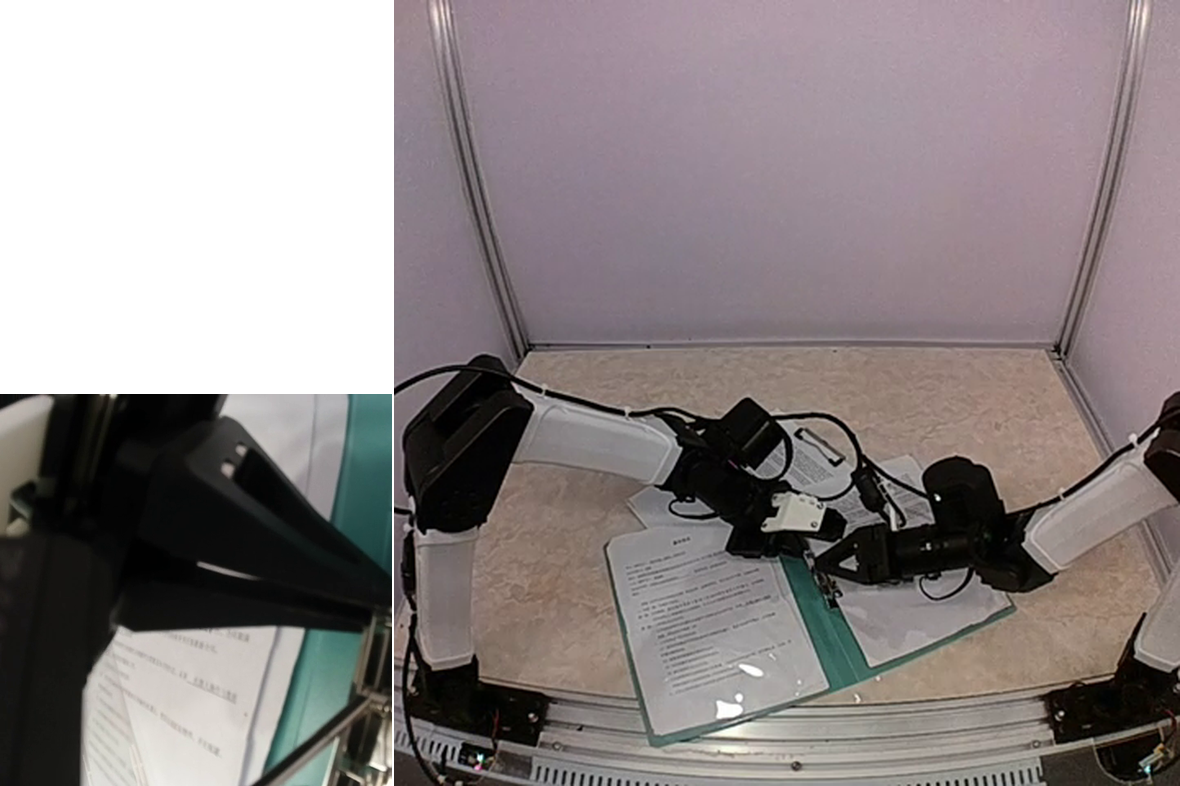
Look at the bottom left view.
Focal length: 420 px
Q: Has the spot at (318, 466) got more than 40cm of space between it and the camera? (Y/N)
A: N
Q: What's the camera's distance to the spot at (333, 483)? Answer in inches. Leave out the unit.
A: 6
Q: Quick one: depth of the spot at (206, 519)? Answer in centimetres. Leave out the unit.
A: 9
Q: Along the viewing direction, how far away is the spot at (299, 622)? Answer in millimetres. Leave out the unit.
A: 118
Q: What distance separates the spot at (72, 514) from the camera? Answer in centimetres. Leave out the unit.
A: 10
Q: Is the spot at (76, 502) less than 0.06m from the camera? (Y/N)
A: N
